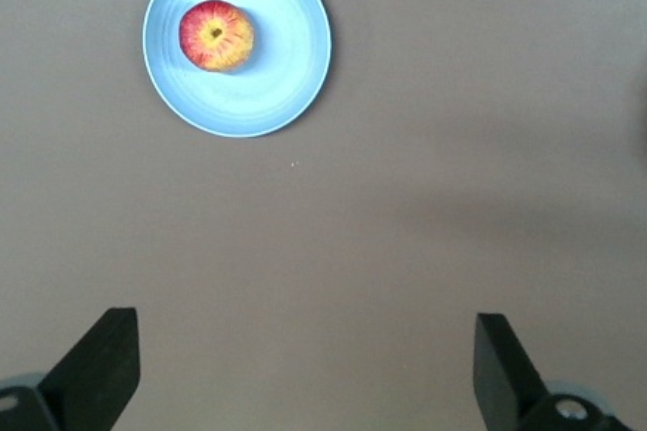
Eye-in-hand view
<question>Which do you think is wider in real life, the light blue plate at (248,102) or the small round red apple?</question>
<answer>The light blue plate.</answer>
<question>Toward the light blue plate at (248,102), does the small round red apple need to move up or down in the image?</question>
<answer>Down.</answer>
